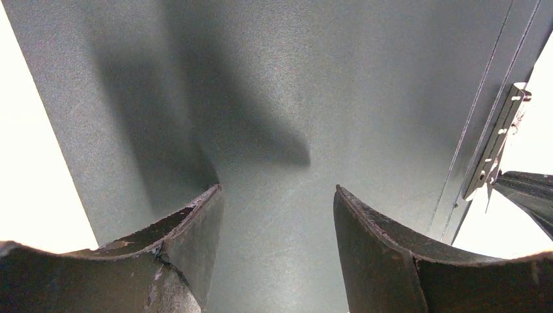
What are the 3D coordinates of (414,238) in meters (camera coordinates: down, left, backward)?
(0.023, -0.039, -0.083)

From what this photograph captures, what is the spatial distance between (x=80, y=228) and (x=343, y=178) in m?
0.150

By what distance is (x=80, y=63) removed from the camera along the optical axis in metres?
0.110

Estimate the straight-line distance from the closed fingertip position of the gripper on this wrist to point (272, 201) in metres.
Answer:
0.025

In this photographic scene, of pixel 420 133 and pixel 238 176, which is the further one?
pixel 420 133

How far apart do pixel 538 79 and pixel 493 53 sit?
5.2 cm

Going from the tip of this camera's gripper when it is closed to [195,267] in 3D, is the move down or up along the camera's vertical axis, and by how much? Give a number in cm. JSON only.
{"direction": "down", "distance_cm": 1.9}

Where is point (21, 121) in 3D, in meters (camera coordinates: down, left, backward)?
(-0.015, 0.106, -0.113)

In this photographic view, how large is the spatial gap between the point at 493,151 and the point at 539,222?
0.056 metres

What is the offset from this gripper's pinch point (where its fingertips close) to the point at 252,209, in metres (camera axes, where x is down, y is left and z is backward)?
(0.013, 0.016, -0.022)

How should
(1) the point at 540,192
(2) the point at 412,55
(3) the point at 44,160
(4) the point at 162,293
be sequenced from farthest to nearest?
(1) the point at 540,192, (2) the point at 412,55, (3) the point at 44,160, (4) the point at 162,293

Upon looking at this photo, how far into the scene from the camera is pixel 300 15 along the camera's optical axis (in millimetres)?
127

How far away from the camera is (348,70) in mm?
147

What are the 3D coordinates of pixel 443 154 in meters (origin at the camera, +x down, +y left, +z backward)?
(-0.003, -0.117, -0.201)

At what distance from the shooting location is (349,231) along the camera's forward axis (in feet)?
0.378

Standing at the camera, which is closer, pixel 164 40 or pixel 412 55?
pixel 164 40

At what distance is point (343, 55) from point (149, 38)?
0.294 feet

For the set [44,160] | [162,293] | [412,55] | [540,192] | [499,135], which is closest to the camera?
[162,293]

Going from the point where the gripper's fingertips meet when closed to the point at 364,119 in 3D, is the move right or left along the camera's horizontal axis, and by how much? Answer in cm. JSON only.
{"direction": "right", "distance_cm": 5.0}

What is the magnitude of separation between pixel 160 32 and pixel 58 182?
0.277 ft

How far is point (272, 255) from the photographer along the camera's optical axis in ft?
0.643

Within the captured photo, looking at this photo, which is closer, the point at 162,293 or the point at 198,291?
the point at 162,293

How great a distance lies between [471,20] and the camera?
0.511ft

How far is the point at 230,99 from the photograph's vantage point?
135 mm

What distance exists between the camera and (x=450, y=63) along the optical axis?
0.542 feet

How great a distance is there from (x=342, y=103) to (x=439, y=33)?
6.6 centimetres

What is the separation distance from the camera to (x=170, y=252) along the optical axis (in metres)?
0.074
